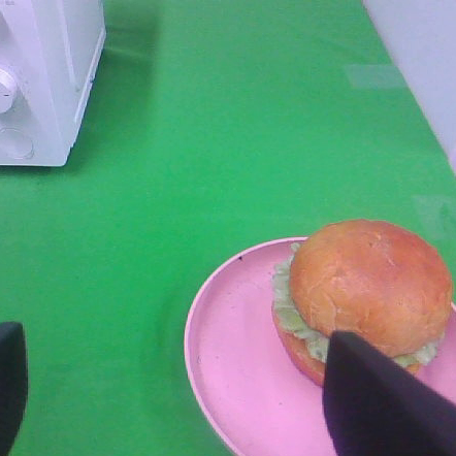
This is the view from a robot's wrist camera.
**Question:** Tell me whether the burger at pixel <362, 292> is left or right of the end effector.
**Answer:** right

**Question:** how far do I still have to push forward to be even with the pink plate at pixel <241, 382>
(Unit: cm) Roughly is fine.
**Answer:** 20

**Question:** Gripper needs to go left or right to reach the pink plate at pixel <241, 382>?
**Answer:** right

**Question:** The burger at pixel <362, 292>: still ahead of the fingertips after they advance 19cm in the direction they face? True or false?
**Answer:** False

